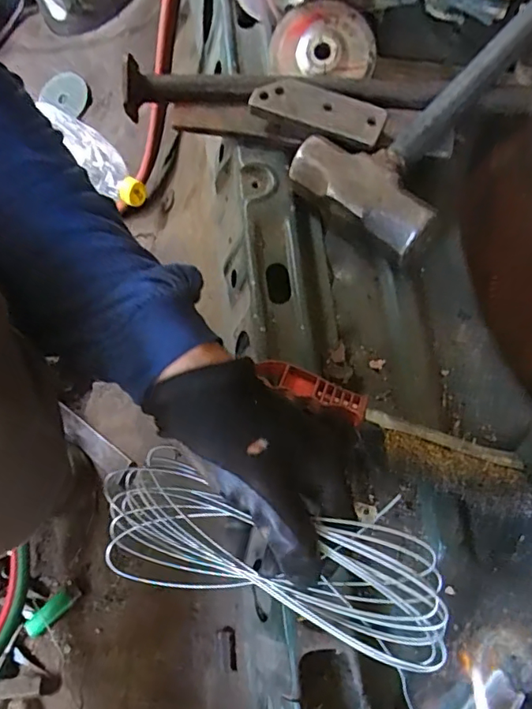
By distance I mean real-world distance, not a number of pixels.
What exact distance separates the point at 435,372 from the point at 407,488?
0.325 ft

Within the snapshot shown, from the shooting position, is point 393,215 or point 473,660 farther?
point 393,215

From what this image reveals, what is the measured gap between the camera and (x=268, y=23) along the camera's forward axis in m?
0.565

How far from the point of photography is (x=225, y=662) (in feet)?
1.381

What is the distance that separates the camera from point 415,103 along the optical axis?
50.4 cm

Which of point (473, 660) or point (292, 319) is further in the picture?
point (292, 319)

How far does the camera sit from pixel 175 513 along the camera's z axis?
0.313 m

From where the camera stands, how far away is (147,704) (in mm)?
496

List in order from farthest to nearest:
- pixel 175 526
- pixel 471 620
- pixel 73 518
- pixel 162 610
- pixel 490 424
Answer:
pixel 73 518, pixel 162 610, pixel 490 424, pixel 471 620, pixel 175 526

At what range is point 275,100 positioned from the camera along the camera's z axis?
487mm

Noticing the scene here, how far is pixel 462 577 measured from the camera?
361 mm

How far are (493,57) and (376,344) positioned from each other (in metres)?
0.266

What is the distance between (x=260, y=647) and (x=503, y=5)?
2.111ft

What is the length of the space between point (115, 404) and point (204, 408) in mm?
405

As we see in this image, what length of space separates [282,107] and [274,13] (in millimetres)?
146

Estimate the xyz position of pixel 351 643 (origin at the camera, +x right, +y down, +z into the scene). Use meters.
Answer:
(0.050, 0.171, 0.280)

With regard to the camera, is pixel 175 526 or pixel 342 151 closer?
pixel 175 526

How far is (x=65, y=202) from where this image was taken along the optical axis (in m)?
0.305

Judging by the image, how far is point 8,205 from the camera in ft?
0.961

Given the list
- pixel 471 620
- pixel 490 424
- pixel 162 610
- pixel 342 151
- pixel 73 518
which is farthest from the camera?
pixel 73 518

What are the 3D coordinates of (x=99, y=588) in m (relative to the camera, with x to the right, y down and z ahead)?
(-0.202, 0.287, 0.584)

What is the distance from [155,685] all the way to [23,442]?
0.406 meters

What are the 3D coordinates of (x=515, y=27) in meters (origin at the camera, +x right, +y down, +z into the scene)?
(0.206, -0.262, 0.482)
